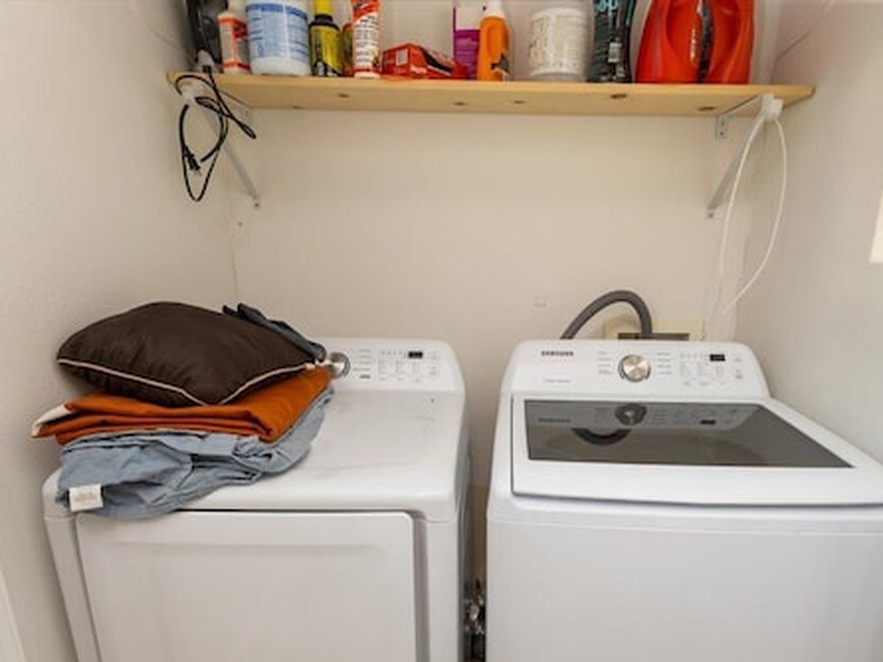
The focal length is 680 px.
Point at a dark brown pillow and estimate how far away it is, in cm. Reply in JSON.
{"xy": [179, 355], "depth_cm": 106.0}
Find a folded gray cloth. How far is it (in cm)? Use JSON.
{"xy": [177, 464], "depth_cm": 99.5}
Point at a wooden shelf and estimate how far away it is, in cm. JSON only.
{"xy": [503, 98], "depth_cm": 141.3}
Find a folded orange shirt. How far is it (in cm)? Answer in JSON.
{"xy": [204, 419], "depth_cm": 104.4}
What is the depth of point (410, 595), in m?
1.071
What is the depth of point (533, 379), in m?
1.506
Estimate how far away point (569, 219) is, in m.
1.682
